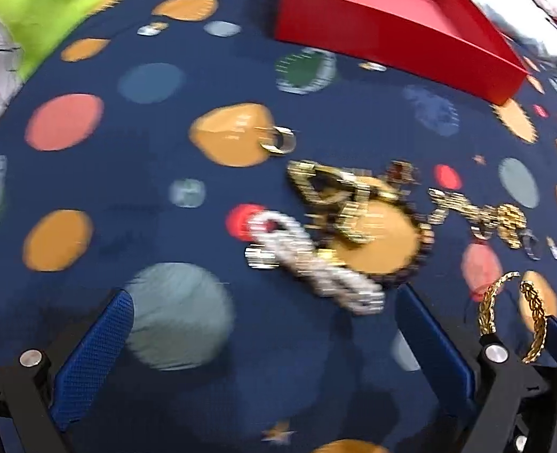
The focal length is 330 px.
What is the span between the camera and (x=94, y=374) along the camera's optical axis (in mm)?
79

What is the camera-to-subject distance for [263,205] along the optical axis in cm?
16.5

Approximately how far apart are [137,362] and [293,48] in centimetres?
23.5

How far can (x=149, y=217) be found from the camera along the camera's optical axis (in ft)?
0.489

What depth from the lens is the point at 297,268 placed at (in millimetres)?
148

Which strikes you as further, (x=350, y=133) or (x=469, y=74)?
(x=469, y=74)

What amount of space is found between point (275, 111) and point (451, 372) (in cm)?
17.1

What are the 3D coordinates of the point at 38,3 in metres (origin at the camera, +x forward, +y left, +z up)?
(0.155, 0.183, 0.165)

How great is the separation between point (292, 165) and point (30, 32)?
8.79 inches

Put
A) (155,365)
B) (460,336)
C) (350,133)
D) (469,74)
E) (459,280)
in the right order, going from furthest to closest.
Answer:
(469,74) > (350,133) > (459,280) > (155,365) > (460,336)

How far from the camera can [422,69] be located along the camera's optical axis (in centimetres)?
24.0

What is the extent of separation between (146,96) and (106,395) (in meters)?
0.169

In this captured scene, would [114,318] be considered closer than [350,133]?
Yes

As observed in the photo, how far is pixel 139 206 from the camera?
15.0cm

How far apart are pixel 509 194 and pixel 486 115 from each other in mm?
87

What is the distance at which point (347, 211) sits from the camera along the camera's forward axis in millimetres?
163

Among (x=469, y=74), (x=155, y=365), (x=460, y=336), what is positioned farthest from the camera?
(x=469, y=74)

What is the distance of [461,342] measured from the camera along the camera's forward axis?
0.078m

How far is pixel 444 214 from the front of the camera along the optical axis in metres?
0.189

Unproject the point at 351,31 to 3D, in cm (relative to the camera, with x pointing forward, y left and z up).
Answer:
(21.6, -5.9, 14.8)

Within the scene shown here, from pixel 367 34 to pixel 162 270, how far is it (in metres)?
0.220

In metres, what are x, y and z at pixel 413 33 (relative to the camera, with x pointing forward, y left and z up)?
(0.208, -0.108, 0.147)

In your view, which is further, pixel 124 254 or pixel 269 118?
pixel 269 118
